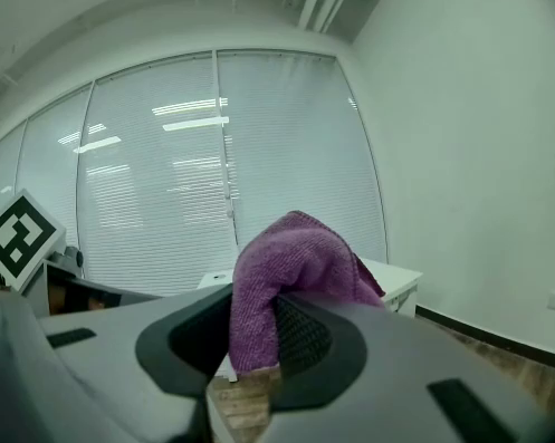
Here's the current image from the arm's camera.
true distance the surface at (242, 93) to the surface at (331, 142): 71.8 cm
Euclidean distance the surface at (250, 104) to the surface at (232, 69): 35.6 cm
the purple cloth depth from viewpoint: 9.8 cm
